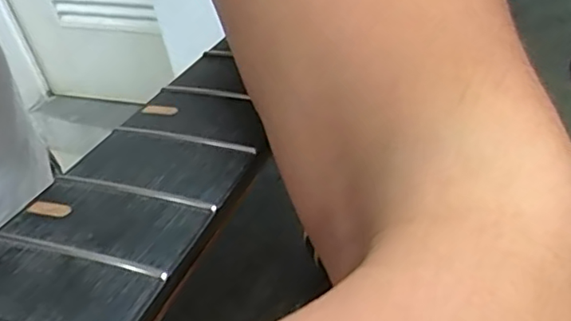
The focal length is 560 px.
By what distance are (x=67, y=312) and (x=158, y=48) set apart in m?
1.359

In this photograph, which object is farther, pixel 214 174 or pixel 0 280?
pixel 214 174

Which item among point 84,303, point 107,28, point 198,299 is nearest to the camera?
point 84,303

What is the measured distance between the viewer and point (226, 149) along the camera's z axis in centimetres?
16.3

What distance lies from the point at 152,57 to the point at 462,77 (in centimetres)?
141.8

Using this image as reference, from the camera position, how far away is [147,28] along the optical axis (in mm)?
1390

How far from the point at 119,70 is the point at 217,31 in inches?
21.80

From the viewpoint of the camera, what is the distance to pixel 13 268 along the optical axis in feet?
0.446

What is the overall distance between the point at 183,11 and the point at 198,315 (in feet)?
3.019

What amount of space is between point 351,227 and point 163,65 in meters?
1.406

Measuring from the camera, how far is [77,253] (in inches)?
5.39

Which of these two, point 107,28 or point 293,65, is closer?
point 293,65

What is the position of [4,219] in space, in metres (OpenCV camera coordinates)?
(-0.165, 0.035, 0.355)

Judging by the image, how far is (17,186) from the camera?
1.191 feet

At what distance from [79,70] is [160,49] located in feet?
0.890

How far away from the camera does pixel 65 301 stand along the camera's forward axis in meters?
0.126

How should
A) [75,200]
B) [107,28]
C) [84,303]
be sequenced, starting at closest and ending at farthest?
1. [84,303]
2. [75,200]
3. [107,28]

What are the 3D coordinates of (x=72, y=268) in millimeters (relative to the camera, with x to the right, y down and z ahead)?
(-48, 25, 133)

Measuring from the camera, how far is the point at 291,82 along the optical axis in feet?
0.430

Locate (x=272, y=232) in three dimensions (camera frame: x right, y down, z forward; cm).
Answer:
(-0.6, 3.8, 29.6)

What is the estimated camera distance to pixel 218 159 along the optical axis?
6.30 inches

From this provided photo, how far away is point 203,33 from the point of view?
1.092 metres
